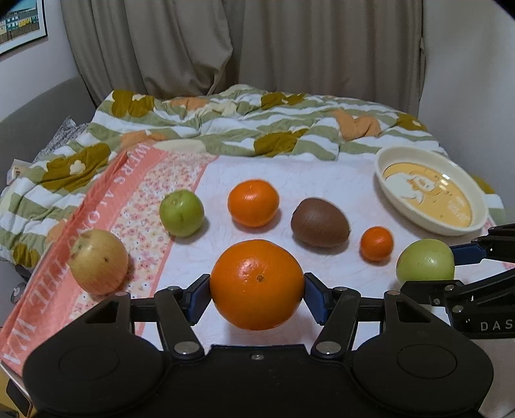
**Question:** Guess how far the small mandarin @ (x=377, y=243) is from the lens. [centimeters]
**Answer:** 22.0cm

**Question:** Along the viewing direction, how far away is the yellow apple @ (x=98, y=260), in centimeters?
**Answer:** 19.7cm

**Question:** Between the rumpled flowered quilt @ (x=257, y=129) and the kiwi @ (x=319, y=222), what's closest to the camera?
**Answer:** the kiwi

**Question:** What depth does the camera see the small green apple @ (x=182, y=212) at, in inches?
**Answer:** 9.8in

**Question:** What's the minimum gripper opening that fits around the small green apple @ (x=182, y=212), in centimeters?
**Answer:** 5.1cm

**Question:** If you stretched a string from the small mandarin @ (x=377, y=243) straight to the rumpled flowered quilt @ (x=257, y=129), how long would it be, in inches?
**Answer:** 30.0in

